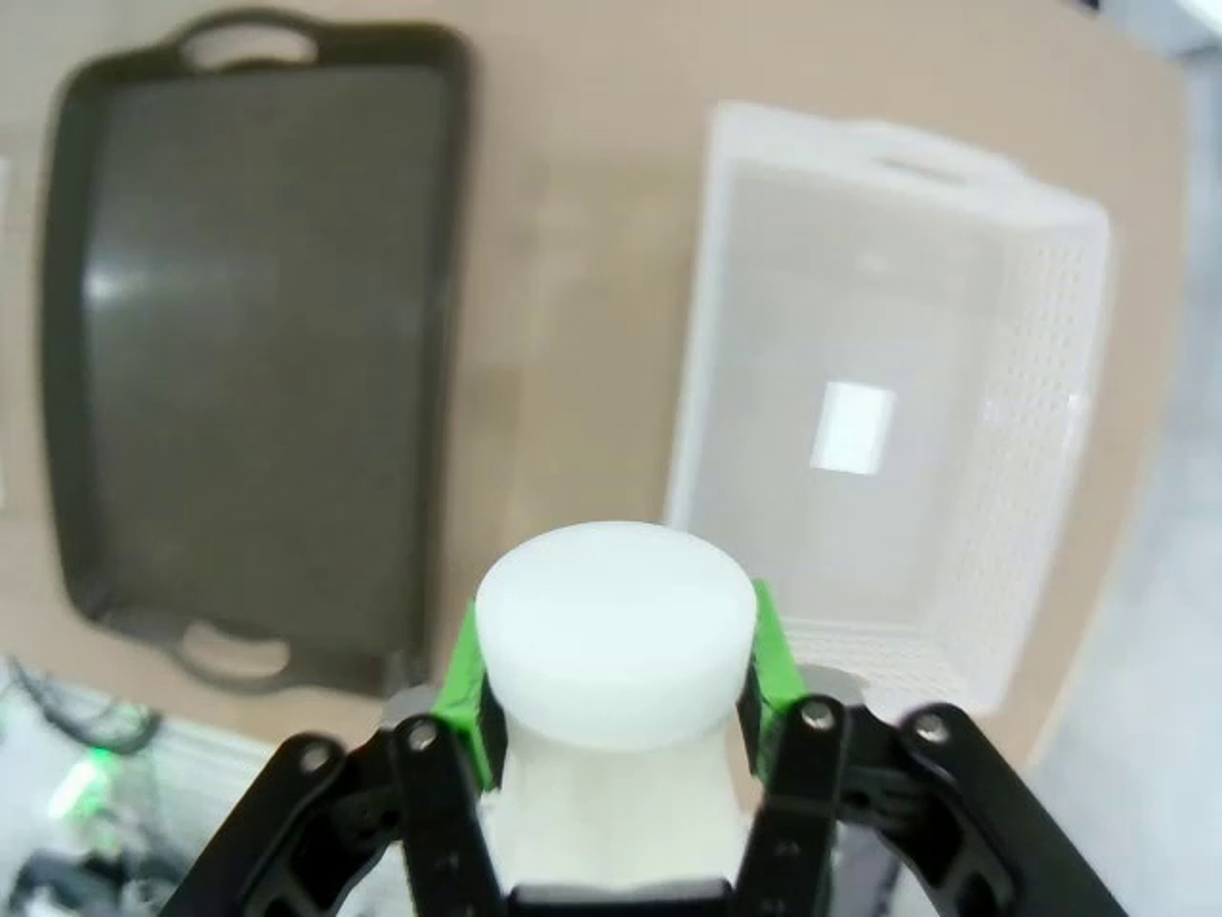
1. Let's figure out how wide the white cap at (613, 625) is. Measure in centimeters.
4.9
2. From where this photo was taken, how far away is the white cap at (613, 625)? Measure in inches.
4.7
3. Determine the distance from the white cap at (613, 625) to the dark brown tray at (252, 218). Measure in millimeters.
344
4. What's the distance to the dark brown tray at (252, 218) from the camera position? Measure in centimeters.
33.7
